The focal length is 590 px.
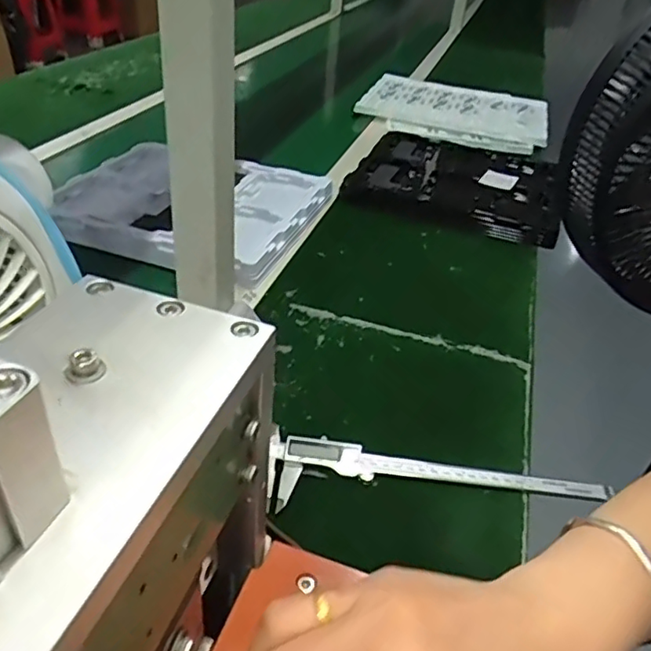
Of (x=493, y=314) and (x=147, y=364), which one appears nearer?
(x=147, y=364)

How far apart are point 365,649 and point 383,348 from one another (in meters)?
0.41

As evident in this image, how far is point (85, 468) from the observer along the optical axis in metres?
0.16

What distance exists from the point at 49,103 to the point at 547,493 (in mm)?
1094

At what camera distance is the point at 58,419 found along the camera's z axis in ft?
0.56

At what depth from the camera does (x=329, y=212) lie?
822mm

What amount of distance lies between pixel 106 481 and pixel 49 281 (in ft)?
0.94

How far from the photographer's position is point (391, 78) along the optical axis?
131.4 centimetres

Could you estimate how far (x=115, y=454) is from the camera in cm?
16.4

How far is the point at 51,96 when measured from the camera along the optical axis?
3.659ft

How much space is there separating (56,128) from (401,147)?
2.109 feet

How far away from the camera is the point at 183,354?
201mm

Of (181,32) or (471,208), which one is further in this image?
(471,208)

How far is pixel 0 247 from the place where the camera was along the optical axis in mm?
364

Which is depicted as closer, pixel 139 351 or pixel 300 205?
pixel 139 351

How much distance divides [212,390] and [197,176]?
0.31m

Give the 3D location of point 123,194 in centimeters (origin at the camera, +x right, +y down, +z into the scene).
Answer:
(-26.3, -17.0, 77.0)

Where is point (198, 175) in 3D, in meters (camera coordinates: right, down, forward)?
(-0.098, -0.116, 0.457)

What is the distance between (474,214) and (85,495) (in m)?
0.76

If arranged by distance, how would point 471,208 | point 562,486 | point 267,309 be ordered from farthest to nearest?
point 471,208 > point 267,309 > point 562,486

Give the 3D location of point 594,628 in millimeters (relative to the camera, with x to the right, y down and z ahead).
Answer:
(106, 119, 232)

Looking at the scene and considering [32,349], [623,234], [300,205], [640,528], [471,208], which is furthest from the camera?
[471,208]

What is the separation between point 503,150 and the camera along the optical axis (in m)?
1.12
